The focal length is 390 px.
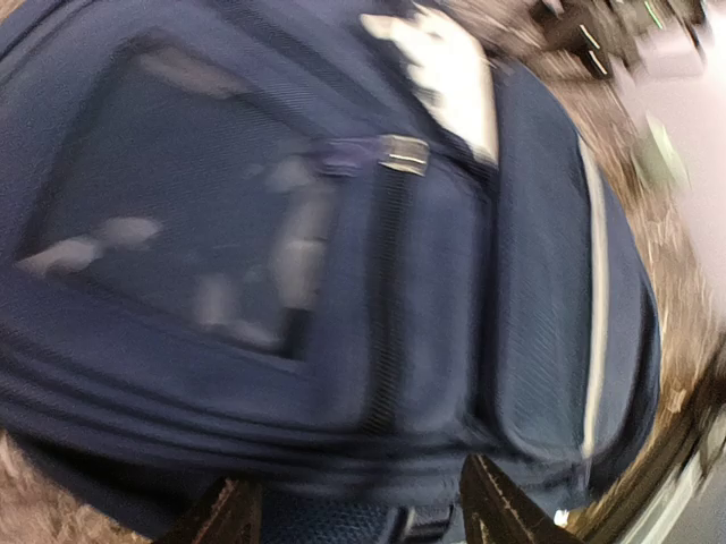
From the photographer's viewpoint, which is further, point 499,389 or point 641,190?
point 641,190

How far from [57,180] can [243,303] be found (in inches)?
2.69

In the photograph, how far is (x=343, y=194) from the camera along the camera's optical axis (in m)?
0.137

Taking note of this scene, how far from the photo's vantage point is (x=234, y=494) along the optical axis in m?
0.072

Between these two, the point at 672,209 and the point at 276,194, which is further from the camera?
the point at 672,209

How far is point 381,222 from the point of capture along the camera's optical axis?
13.8 centimetres

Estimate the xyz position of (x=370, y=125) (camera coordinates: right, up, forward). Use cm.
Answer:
(0.7, 5.9, 14.6)

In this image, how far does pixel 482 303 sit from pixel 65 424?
0.487 feet

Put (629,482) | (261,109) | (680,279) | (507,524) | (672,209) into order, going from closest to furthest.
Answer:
(507,524)
(261,109)
(629,482)
(680,279)
(672,209)

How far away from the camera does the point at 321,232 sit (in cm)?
13.1

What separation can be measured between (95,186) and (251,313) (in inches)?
2.41

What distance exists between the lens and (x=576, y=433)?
16.8 cm

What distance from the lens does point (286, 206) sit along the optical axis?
0.127 metres

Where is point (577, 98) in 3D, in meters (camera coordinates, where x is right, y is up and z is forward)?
(0.325, 0.254, 0.459)

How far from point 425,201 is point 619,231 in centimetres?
19.4

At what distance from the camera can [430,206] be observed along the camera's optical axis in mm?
146

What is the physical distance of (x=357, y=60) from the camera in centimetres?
14.7

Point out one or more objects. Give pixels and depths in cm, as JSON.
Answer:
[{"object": "blurred student bag", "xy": [340, 227], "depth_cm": 13.4}]
